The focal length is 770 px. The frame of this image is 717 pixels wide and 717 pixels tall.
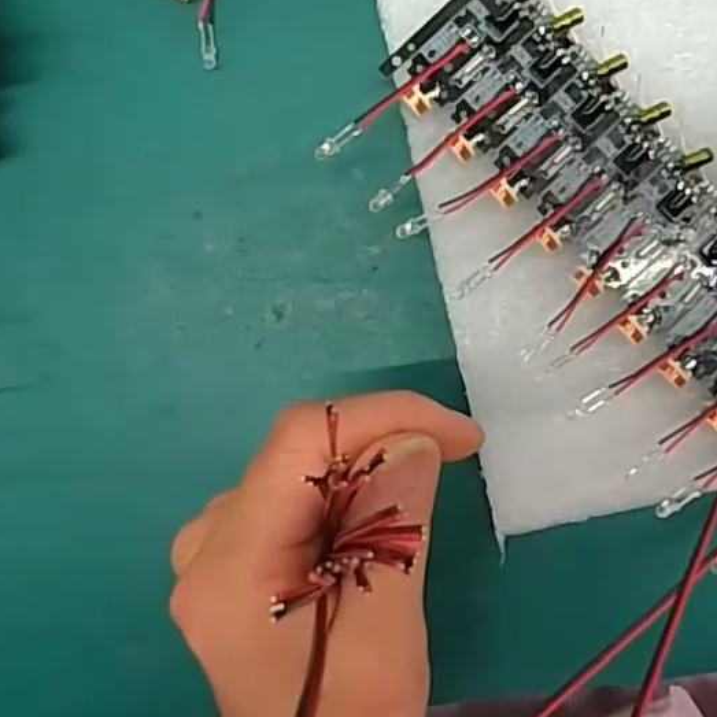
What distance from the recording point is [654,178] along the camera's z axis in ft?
0.605

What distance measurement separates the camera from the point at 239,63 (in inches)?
8.17

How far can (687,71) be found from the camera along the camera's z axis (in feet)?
0.599

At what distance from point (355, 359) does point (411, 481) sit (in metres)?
0.071

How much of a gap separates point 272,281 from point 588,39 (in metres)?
0.105

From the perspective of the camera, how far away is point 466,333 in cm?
20.0

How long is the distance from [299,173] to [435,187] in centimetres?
3.9

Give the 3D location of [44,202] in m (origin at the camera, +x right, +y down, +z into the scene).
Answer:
(-0.084, -0.044, 0.216)

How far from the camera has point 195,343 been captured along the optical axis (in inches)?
8.59

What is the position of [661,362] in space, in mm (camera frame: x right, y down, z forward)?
(77, 0, 187)

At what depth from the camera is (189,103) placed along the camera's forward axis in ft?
0.684

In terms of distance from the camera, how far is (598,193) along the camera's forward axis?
0.186 metres

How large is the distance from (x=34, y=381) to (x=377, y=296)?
0.325ft

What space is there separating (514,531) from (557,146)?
0.101m

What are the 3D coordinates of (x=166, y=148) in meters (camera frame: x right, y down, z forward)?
(-0.051, -0.058, 0.210)

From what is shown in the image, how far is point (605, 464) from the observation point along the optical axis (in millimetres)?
199

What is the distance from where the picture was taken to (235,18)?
20.6 centimetres
